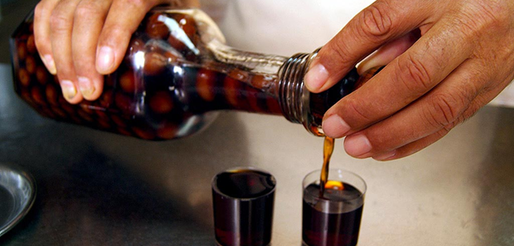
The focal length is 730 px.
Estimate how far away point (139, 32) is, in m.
0.55
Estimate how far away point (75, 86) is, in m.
0.56
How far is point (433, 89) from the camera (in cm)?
43.9
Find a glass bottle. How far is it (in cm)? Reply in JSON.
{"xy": [179, 81], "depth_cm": 54.3}
